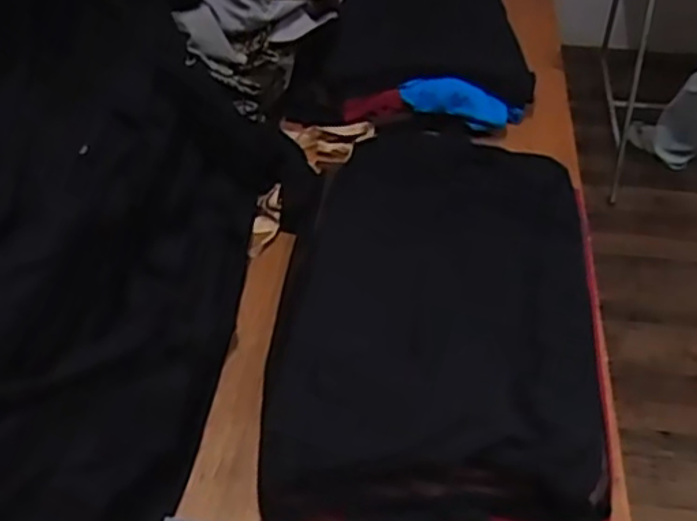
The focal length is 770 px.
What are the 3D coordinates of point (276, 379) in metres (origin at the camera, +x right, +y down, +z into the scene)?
(-0.081, 0.135, 0.883)

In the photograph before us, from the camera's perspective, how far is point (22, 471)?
66.1 centimetres

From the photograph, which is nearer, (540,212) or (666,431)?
(540,212)

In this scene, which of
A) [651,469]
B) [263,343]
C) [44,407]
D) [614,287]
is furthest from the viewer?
[614,287]

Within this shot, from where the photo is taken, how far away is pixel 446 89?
1.185 m

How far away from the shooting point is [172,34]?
996 mm

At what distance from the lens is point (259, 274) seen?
100.6 cm

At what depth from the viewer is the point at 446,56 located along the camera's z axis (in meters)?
1.183

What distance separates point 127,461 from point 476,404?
0.338m

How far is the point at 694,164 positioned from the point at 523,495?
1933 millimetres

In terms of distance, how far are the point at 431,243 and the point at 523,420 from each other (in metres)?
0.287

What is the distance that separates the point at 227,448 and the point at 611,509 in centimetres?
40.5

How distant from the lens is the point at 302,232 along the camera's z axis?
41.64 inches

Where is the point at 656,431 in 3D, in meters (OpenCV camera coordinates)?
(0.711, 0.395, 1.737)

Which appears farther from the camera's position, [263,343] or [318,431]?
[263,343]

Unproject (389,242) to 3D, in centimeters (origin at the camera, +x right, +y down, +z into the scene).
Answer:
(5.3, -2.4, 98.1)

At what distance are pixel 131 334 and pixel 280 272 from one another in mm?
311

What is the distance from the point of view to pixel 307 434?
0.732 m

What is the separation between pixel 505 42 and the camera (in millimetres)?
1290

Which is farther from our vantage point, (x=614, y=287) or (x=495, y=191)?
(x=614, y=287)

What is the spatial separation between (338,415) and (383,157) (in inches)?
16.98

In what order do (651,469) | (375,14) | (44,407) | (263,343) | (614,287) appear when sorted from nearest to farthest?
(44,407) < (263,343) < (375,14) < (651,469) < (614,287)

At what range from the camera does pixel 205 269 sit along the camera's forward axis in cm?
93.7
